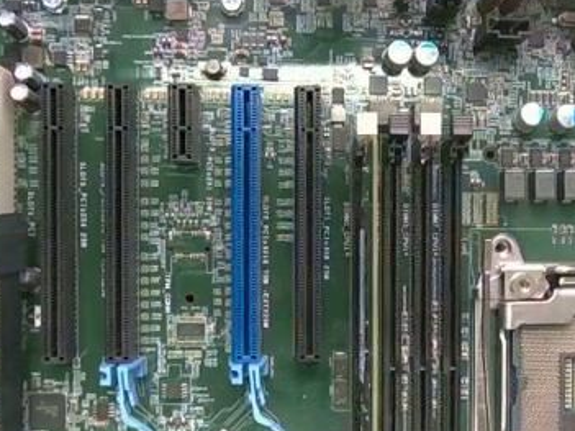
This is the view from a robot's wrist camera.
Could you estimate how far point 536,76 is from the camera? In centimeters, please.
I'd estimate 21.9 centimeters.

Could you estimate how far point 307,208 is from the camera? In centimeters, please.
I'd estimate 21.6 centimeters.

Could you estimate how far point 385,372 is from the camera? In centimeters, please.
I'd estimate 21.4 centimeters.

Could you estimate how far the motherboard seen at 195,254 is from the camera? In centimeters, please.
I'd estimate 21.8 centimeters.

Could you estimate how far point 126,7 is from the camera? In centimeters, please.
I'd estimate 22.2 centimeters.

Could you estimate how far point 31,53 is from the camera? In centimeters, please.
I'd estimate 22.0 centimeters.

